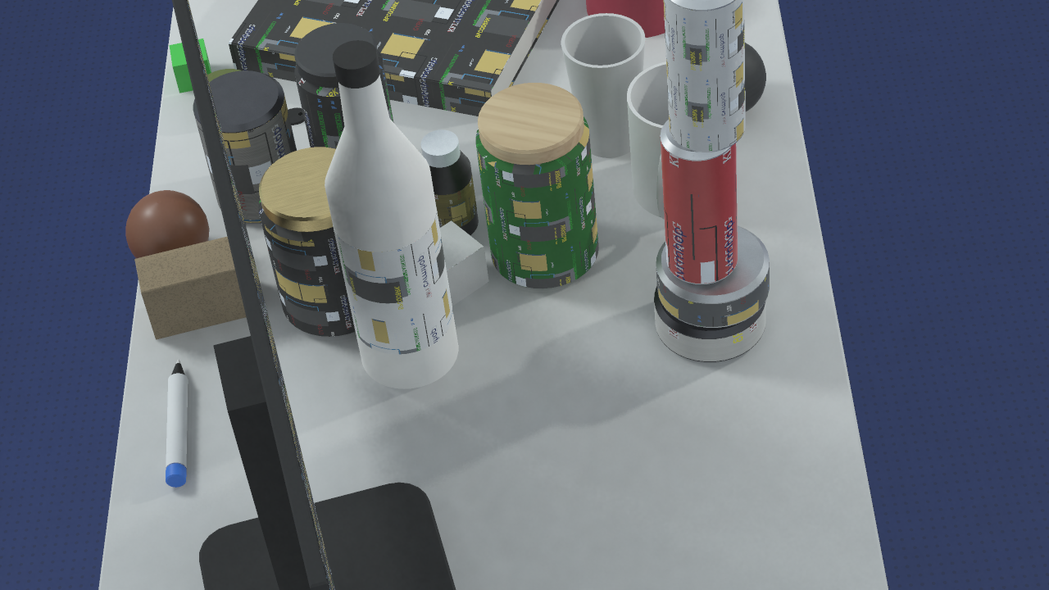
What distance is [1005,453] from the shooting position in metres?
2.541

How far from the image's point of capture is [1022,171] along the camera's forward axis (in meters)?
2.871

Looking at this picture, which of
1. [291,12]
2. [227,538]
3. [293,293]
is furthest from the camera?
[291,12]

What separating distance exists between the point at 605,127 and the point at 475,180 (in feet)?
0.388

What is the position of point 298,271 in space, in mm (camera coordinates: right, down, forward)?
(-171, -18, 1587)

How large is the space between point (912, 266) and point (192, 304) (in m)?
1.366

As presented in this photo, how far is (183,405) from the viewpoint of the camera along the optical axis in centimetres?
159.1

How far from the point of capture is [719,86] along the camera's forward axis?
140.7 cm

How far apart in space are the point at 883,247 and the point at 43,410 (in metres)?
1.127

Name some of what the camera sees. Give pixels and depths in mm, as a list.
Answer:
- ball (165, 224): 1661 mm
- can (699, 211): 1492 mm

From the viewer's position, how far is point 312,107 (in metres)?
1.661

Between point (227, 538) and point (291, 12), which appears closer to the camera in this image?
point (227, 538)

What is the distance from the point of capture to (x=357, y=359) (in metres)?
1.626

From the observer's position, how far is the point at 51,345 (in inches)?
110.23

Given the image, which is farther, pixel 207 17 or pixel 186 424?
pixel 207 17

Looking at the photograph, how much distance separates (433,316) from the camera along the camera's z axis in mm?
1558

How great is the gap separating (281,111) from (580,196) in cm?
26.0

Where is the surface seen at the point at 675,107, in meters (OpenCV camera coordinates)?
(0.104, -0.128, 1.435)
